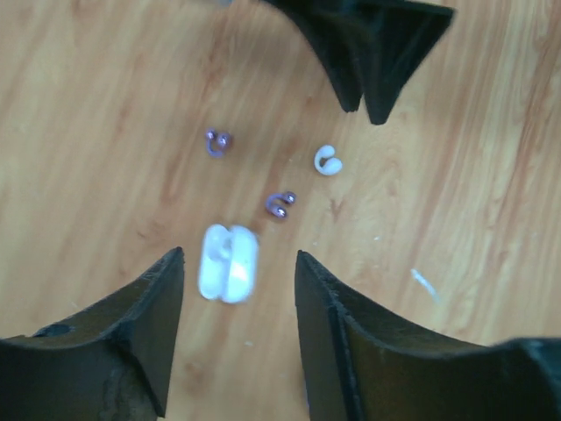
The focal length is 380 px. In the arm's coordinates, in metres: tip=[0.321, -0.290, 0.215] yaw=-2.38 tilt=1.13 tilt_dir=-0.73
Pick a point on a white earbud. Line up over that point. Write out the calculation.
White earbud: at (330, 168)
Spot straight below the gripper: (277, 284)
Gap right in the image ≈ 0.051 m
Gap up in the image ≈ 0.104 m
Image right, in the arm's axes = (cos(yaw), sin(yaw)) = (cos(-2.38), sin(-2.38)) = (-0.724, -0.690)
Image up, in the arm's axes = (-sin(yaw), cos(yaw)) = (0.690, -0.724)
Move = gap right × image right + gap up × image up = 0.051 × (-0.724, -0.690) + 0.104 × (0.690, -0.724) = (0.035, -0.110) m
New position = tip + move = (0.321, -0.290) + (0.035, -0.110) = (0.356, -0.400) m
Length of the move = √(0.035² + (-0.110)²) = 0.115 m
Lined up already (within 0.02 m)? 0.115 ≥ 0.02, so no
